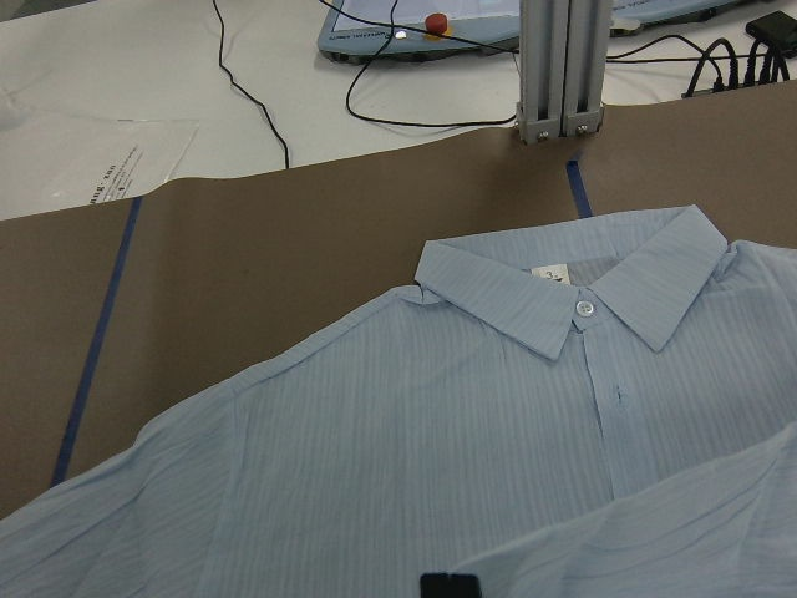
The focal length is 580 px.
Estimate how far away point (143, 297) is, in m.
0.481
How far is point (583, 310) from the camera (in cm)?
40.1
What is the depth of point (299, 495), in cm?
36.0
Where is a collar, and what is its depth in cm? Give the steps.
Position in the image: (668, 249)
Edges: (444, 300), (710, 275)
Size in pixels = sqrt((710 - 444)^2 + (300 - 275)^2) = 267 px
True size ≈ 18.2 cm
Depth = focal length * true size / size in pixels = 580 * 18.2 / 267 = 39.5 cm
